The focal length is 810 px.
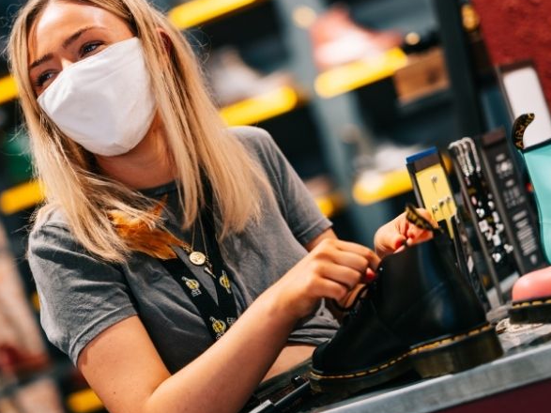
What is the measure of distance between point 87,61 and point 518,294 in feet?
2.95

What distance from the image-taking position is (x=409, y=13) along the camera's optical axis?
4.49 m

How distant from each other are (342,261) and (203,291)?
1.34 feet

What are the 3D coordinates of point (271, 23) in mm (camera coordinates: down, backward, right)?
(-1056, -4706, -22)

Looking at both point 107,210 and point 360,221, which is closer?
point 107,210

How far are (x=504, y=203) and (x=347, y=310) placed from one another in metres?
0.63

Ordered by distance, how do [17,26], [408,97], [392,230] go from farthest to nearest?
1. [408,97]
2. [17,26]
3. [392,230]

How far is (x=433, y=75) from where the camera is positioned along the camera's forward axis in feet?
14.1

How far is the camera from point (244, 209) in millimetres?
1546

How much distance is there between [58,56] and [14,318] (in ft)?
12.5

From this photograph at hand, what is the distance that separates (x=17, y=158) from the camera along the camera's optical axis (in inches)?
198

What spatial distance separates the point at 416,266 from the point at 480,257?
1.89ft

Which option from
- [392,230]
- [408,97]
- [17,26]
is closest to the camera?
[392,230]

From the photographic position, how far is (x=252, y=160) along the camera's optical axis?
1.71 metres

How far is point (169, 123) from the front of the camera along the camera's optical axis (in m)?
1.56

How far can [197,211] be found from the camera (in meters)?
1.52

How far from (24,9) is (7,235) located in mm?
3704

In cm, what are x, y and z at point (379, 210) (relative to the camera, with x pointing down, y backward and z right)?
(2, -452, 58)

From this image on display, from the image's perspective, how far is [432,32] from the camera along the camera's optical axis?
341 cm

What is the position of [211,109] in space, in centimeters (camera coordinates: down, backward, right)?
(-20, -169, -13)

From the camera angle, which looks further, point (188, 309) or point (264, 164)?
point (264, 164)

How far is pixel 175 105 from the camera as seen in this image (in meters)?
1.62

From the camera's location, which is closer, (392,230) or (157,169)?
(392,230)
